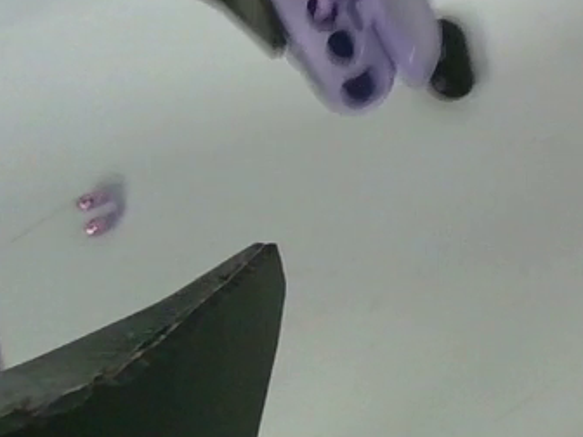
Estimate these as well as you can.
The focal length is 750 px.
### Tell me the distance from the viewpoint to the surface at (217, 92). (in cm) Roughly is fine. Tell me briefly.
58 centimeters or so.

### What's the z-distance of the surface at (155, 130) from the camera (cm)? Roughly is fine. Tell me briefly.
Maybe 57 centimeters.

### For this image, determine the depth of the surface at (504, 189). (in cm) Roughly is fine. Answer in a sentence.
It's roughly 57 centimeters from the lens.

